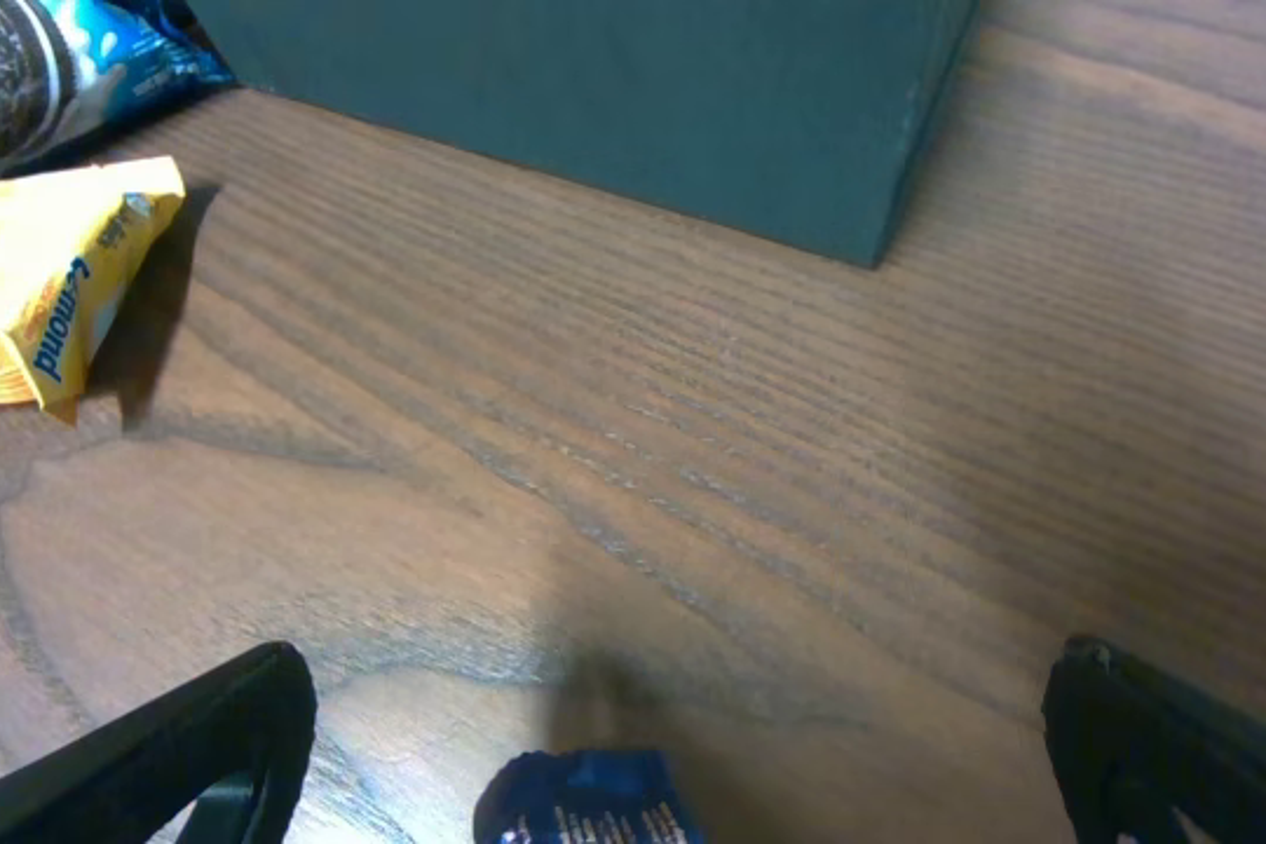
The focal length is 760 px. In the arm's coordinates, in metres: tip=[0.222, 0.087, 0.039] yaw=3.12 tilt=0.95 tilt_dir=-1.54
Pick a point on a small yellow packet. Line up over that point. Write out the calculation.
Small yellow packet: at (41, 237)
Where the gripper would land: (691, 746)
Gap right in the picture ≈ -0.150 m
Gap up in the picture ≈ 0.106 m
Picture right, in the arm's axes = (cos(yaw), sin(yaw)) = (cos(3.12), sin(3.12)) = (-1.000, 0.022)
Picture up, in the arm's axes = (-sin(yaw), cos(yaw)) = (-0.022, -1.000)
Move = gap right * picture right + gap up * picture up = -0.150 * (-1.000, 0.022) + 0.106 * (-0.022, -1.000) = (0.148, -0.109) m
Target = tip + move = (0.222, 0.087) + (0.148, -0.109) = (0.370, -0.022) m
Length of the move = sqrt(0.148^2 + (-0.109)^2) = 0.184 m
Already lined up (within 0.02 m)? 0.184 >= 0.02, so no
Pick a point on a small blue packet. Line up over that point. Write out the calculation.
Small blue packet: at (594, 795)
Where the gripper would land: (691, 746)
Gap right in the picture ≈ -0.015 m
Gap up in the picture ≈ -0.009 m
Picture right, in the arm's axes = (cos(yaw), sin(yaw)) = (cos(3.12), sin(3.12)) = (-1.000, 0.022)
Picture up, in the arm's axes = (-sin(yaw), cos(yaw)) = (-0.022, -1.000)
Move = gap right * picture right + gap up * picture up = -0.015 * (-1.000, 0.022) + (-0.009) * (-0.022, -1.000) = (0.015, 0.009) m
Target = tip + move = (0.222, 0.087) + (0.015, 0.009) = (0.237, 0.096) m
Length of the move = sqrt(0.015^2 + 0.009^2) = 0.017 m
Already lined up (within 0.02 m)? 0.017 < 0.02, so yes
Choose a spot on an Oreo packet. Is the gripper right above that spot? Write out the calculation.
Oreo packet: at (52, 69)
Where the gripper would land: (691, 746)
Gap right in the picture ≈ -0.169 m
Gap up in the picture ≈ 0.162 m
Picture right, in the arm's axes = (cos(yaw), sin(yaw)) = (cos(3.12), sin(3.12)) = (-1.000, 0.022)
Picture up, in the arm's axes = (-sin(yaw), cos(yaw)) = (-0.022, -1.000)
Move = gap right * picture right + gap up * picture up = -0.169 * (-1.000, 0.022) + 0.162 * (-0.022, -1.000) = (0.165, -0.166) m
Target = tip + move = (0.222, 0.087) + (0.165, -0.166) = (0.387, -0.079) m
Length of the move = sqrt(0.165^2 + (-0.166)^2) = 0.234 m
Lined up (within 0.02 m)? 0.234 >= 0.02, so no
